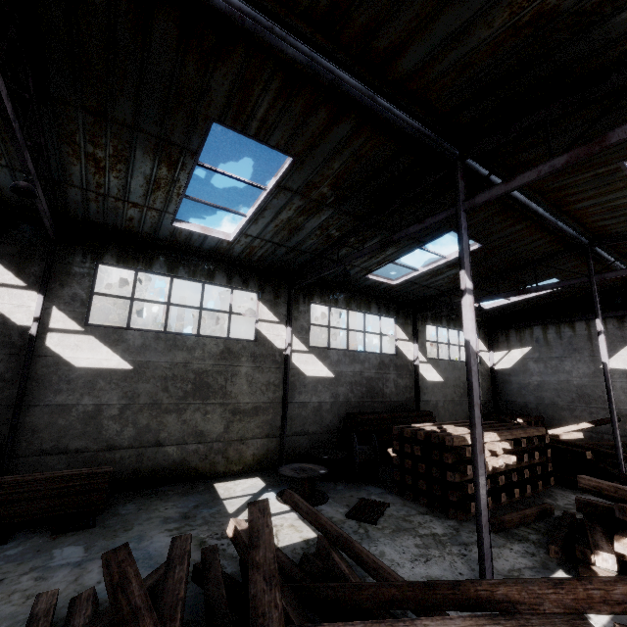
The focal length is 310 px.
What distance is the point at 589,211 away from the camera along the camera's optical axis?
30.8ft

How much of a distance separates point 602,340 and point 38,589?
51.8 feet

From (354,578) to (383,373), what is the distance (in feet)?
39.1

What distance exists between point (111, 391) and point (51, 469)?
2361 millimetres

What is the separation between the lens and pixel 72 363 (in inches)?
361

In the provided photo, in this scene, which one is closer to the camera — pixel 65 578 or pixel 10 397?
pixel 65 578

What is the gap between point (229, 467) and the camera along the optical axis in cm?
1113

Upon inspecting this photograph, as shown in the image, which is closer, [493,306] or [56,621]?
[56,621]

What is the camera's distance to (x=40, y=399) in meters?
8.68

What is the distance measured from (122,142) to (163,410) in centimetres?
776

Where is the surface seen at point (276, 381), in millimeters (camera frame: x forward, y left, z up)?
(12633, 1480, -2744)

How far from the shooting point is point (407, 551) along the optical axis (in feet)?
21.6

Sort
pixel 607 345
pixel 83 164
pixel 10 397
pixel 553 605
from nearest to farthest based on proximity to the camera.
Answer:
pixel 553 605, pixel 83 164, pixel 10 397, pixel 607 345

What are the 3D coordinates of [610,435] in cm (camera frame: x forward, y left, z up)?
(1603, -1520, -624)

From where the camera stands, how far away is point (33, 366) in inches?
343

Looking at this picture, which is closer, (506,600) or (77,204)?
(506,600)

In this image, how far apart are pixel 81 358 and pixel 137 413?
2.35m

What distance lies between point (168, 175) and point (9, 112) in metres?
3.21

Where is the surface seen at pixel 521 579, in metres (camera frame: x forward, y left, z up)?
(2.92, -1.94, -2.47)

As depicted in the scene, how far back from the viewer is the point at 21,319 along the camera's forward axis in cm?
871

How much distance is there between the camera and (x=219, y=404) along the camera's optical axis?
11.3 meters

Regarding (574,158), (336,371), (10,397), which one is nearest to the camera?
(574,158)

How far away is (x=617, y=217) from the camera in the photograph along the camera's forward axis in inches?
377
